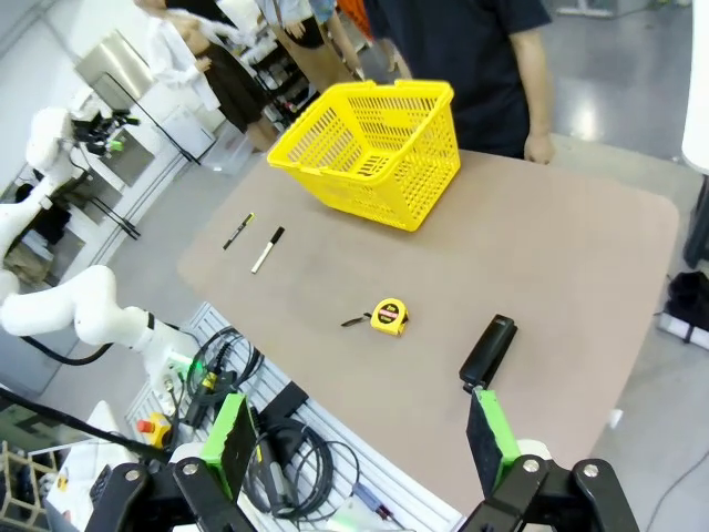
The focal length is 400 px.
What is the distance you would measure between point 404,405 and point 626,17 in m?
3.37

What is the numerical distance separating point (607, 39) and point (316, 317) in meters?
2.89

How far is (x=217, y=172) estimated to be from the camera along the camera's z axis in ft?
12.04

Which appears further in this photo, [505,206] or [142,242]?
[142,242]

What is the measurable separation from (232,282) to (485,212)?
623 millimetres

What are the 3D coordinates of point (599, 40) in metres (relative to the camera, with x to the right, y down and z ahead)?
(1.741, -1.665, 2.127)

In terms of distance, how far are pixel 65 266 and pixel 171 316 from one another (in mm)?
2109

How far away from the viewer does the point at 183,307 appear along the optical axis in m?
2.67

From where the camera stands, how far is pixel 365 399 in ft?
2.06

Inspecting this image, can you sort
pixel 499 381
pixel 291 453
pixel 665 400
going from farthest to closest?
pixel 665 400, pixel 291 453, pixel 499 381

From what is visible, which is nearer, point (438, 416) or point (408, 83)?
point (438, 416)

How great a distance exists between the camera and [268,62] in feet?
9.32

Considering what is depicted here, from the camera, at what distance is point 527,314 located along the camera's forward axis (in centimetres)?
56.9

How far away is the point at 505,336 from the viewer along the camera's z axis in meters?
0.53

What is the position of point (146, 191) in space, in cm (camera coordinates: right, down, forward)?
(-230.8, -93.6, 401.2)

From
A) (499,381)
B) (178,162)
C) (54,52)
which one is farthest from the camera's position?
(178,162)

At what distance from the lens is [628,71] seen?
73.62 inches

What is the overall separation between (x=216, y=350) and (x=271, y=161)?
1.865 ft

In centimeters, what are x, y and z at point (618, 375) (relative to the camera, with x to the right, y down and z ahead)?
(35.7, 13.5, 45.1)

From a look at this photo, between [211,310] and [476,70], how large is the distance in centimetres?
100.2

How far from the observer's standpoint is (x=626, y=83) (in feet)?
6.01

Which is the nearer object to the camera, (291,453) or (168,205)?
(291,453)

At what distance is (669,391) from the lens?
1077 mm
